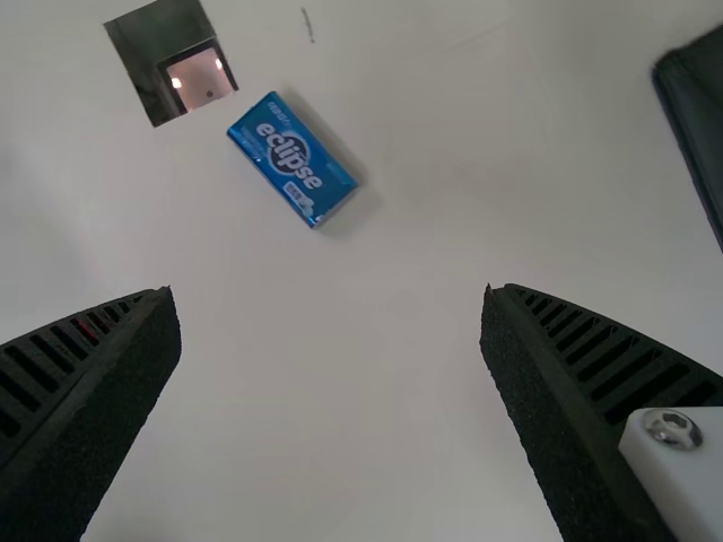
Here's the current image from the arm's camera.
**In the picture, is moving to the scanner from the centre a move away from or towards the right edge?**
away from

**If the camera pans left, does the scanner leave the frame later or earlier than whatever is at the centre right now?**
later

